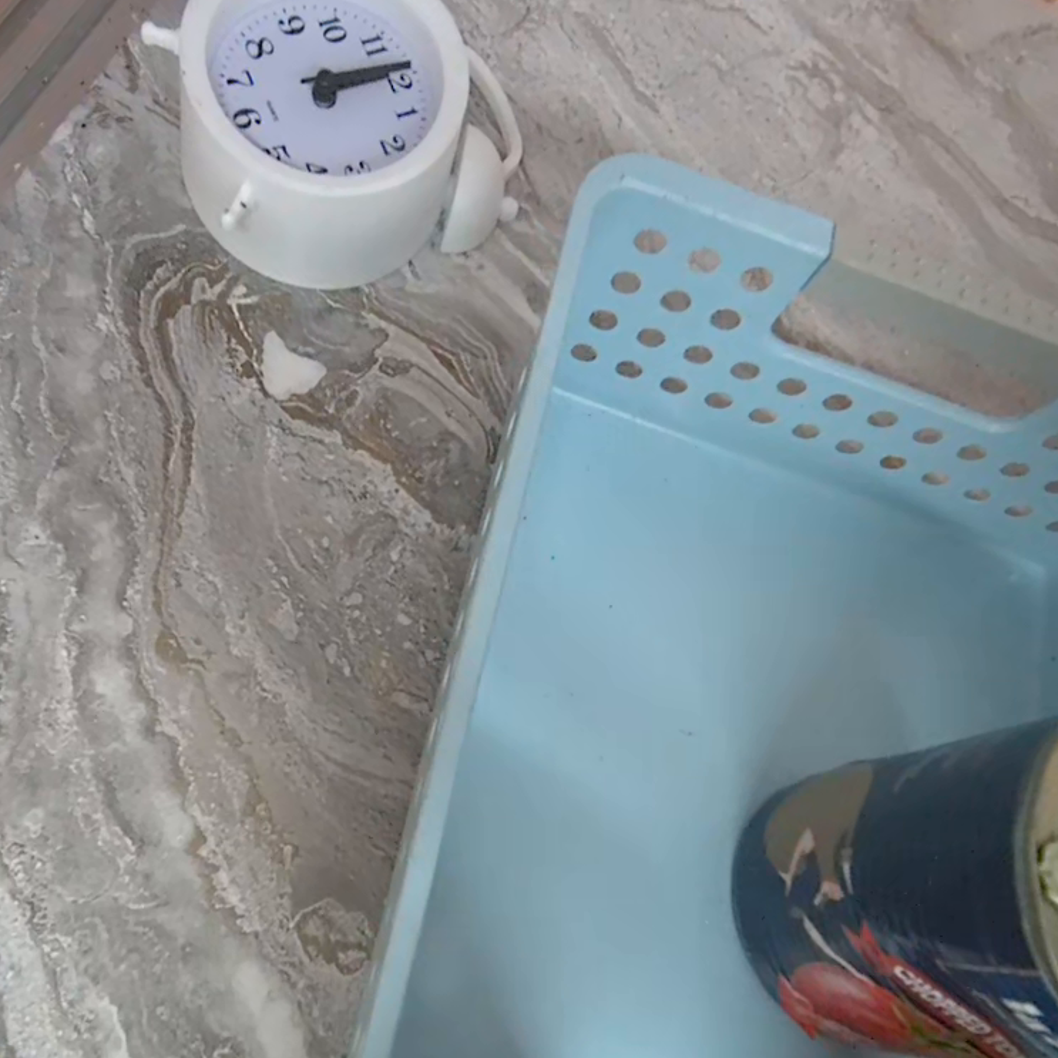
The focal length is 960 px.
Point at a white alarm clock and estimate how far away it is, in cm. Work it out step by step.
Position in the image: (333, 158)
Edges: (182, 152), (478, 58)
Size in the image = sqrt((478 - 182)^2 + (152 - 58)^2) = 311 px
Actual size: about 9.2 cm
Distance from the camera = focal length * actual size / size in the image = 960 * 9.2 / 311 = 28.4 cm
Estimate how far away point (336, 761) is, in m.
0.271
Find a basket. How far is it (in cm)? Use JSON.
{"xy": [799, 568], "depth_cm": 30.8}
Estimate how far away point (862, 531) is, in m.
0.315
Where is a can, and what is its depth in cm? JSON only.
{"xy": [1055, 900], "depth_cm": 17.2}
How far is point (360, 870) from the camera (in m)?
0.265
